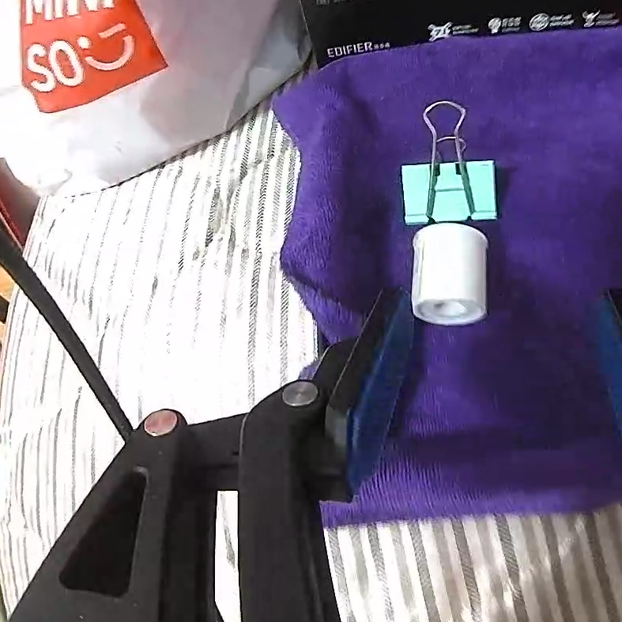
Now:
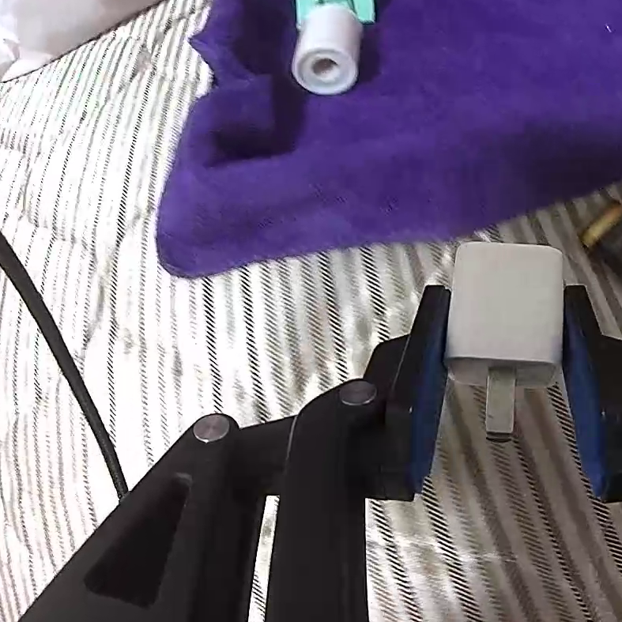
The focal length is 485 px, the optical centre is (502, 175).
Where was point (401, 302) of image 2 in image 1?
[534, 564]
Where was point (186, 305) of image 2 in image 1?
hidden
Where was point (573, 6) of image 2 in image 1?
out of view
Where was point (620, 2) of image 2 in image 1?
out of view
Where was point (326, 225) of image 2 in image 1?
[465, 509]
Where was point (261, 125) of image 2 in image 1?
hidden
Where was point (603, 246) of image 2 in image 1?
out of view
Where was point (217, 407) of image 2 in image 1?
out of view
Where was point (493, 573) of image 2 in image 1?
out of view
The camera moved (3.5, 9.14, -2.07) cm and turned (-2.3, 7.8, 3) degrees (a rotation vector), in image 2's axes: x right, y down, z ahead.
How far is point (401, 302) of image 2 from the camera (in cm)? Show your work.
Match in image 1: (534, 564)
Lens distortion: too large to triangulate
Depth ≈ 15.9 cm
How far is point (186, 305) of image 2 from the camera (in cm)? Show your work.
Match in image 1: hidden, so can't triangulate
Depth ≈ 14.8 cm
